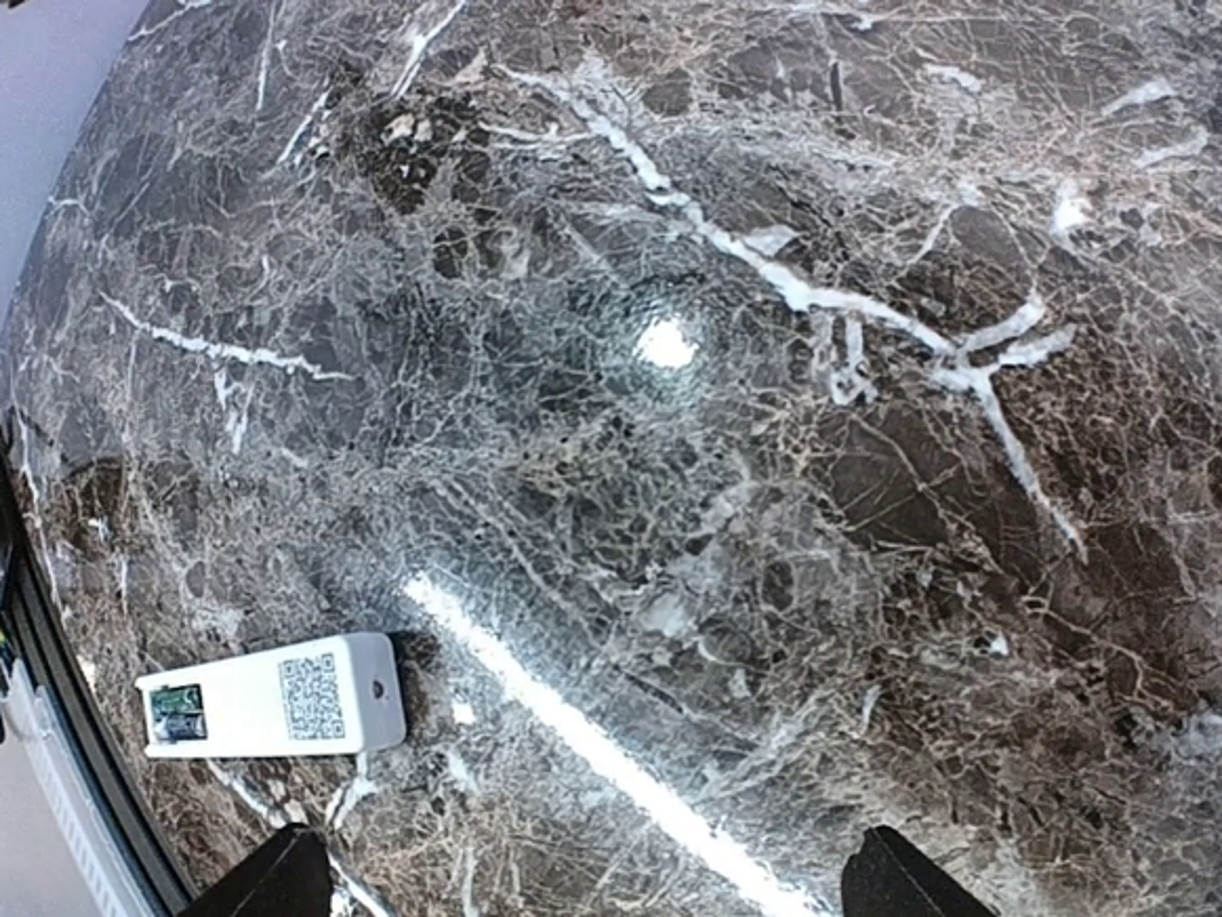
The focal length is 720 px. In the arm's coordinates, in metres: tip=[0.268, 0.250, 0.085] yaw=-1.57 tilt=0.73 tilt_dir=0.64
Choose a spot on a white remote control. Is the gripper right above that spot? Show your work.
White remote control: at (324, 695)
Spot straight below the gripper: (744, 761)
Offset right in the picture: about -0.118 m
Offset up in the picture: about 0.009 m
Picture right, in the arm's axes = (cos(yaw), sin(yaw)) = (cos(-1.57), sin(-1.57)) = (0.001, -1.000)
Picture up, in the arm's axes = (-sin(yaw), cos(yaw)) = (1.000, 0.001)
Move = offset right * picture right + offset up * picture up = -0.118 * (0.001, -1.000) + 0.009 * (1.000, 0.001) = (0.009, 0.118) m
New position = tip + move = (0.268, 0.250) + (0.009, 0.118) = (0.277, 0.368) m
Length of the move = sqrt(0.009^2 + 0.118^2) = 0.118 m
Lined up (within 0.02 m)? 0.118 >= 0.02, so no
